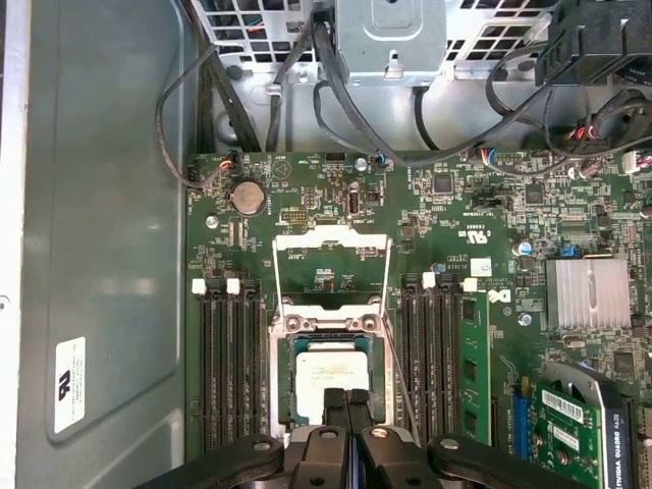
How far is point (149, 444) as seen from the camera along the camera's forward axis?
8.16 inches

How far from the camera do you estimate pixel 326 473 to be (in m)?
0.09

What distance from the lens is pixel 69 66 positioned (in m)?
0.14

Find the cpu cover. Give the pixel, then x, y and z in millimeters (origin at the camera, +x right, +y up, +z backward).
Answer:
(332, 236), at (6, 8, -251)

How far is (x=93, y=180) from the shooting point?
15.8 cm

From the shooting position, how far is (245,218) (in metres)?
0.26

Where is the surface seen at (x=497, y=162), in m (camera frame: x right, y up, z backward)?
(0.111, 0.055, -0.256)

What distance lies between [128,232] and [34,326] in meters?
0.07

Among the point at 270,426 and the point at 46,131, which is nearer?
the point at 46,131

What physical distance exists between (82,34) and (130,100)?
42 millimetres

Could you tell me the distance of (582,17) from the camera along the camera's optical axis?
184 millimetres

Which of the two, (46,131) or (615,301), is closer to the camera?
(46,131)

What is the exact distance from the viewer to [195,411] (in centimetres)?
24.7

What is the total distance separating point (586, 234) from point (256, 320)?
214 millimetres

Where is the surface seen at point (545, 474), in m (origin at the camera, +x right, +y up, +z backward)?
(0.051, -0.051, -0.091)

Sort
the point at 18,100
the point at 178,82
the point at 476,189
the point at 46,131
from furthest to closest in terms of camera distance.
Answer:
the point at 476,189 > the point at 178,82 > the point at 46,131 > the point at 18,100

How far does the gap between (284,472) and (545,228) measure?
224 mm

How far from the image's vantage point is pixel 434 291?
245mm
